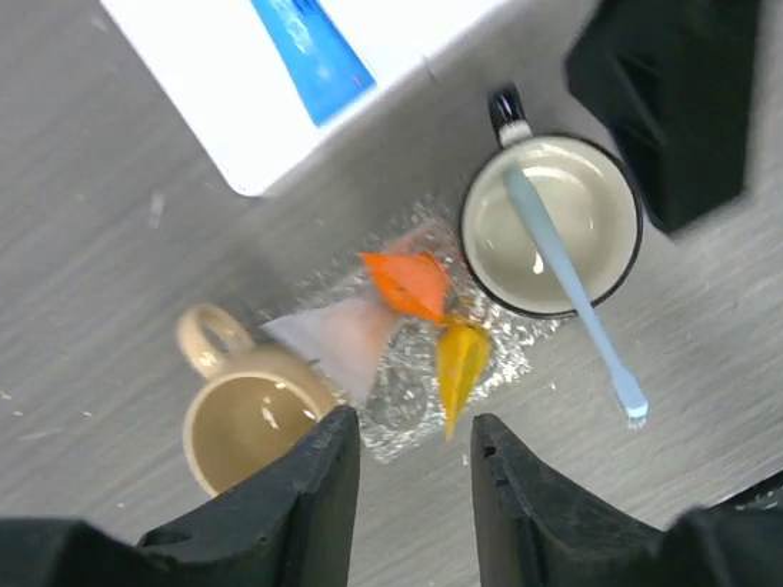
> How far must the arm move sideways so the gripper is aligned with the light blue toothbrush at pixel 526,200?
Right: 0.056 meters
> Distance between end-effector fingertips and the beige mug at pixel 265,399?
0.291 meters
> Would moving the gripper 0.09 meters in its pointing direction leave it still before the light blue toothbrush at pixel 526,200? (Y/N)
Y
